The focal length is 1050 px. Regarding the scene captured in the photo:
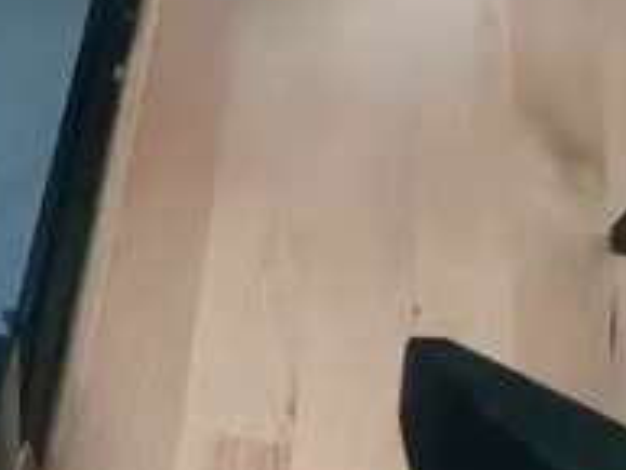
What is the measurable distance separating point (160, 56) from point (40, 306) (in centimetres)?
15.1

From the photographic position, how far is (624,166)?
1.802 ft

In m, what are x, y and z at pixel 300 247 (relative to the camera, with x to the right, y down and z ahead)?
(-0.008, 0.006, 0.489)

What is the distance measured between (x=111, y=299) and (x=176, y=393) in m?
0.052

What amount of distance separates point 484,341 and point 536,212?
0.076 meters

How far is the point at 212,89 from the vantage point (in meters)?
0.522

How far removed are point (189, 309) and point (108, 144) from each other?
93mm

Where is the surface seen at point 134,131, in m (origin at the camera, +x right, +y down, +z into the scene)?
(-0.087, -0.050, 0.502)

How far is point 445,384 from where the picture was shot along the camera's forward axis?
0.327 feet

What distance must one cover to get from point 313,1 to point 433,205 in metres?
0.131

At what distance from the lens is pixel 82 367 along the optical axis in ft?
1.443

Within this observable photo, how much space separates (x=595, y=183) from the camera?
54.1cm

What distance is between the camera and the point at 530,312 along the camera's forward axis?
498 millimetres

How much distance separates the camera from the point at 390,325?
480mm

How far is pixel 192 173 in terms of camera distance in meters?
0.497

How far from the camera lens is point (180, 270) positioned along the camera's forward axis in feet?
1.545

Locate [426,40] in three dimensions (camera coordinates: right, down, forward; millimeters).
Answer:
(55, -101, 565)

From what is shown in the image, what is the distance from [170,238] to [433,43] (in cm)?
18.2
